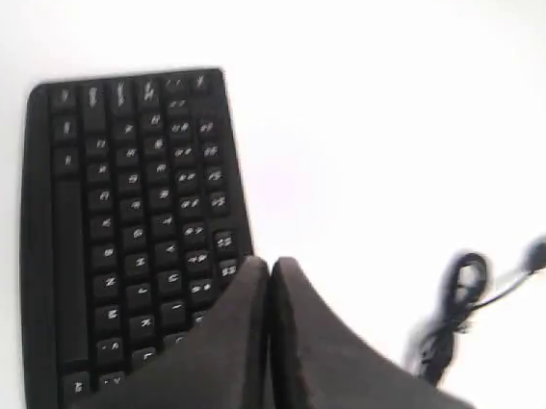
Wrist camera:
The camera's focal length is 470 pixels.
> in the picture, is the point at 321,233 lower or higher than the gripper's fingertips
higher
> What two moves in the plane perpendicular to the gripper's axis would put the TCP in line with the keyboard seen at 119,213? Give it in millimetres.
left by 94, down by 54
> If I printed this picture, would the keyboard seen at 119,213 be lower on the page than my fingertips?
no
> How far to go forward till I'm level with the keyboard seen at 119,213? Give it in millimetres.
186
